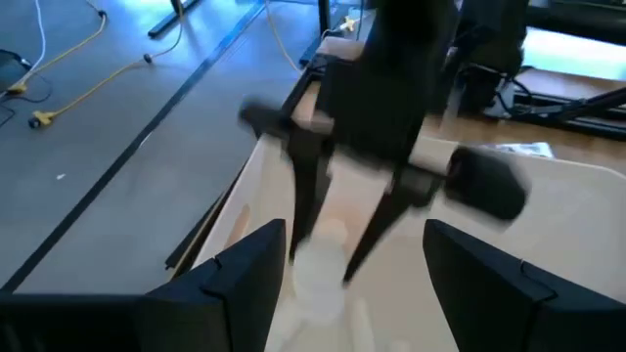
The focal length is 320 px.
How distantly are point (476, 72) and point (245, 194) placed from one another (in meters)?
0.514

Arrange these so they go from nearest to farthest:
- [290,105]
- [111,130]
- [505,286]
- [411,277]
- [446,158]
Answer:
[505,286], [446,158], [411,277], [290,105], [111,130]

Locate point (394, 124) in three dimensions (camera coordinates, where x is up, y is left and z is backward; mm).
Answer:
(32, -46, -185)

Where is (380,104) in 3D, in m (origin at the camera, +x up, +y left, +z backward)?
(0.043, -0.037, -0.183)

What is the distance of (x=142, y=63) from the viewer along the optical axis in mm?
2228

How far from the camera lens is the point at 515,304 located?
0.061 m

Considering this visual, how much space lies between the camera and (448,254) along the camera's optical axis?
86 millimetres

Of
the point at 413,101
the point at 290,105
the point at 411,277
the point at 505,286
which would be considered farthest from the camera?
the point at 290,105

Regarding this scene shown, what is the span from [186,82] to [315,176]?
2135 mm

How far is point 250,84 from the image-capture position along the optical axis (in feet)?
6.670

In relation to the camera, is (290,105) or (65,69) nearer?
(290,105)

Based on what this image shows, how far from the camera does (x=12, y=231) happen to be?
1.497 m

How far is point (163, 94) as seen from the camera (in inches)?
79.51

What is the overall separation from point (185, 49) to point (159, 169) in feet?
3.642

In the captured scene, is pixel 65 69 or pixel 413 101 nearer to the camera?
pixel 413 101

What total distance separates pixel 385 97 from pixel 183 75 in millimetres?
2254

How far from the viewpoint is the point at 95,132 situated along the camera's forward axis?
185.3 centimetres

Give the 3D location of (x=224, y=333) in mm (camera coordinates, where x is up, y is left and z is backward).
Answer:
(-30, 17, -60)

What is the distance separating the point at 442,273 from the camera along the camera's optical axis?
9.0 centimetres

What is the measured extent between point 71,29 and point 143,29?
0.590 m

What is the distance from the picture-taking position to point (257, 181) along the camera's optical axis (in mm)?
372

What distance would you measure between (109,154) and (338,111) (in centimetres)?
194.9

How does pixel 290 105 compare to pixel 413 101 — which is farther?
pixel 290 105
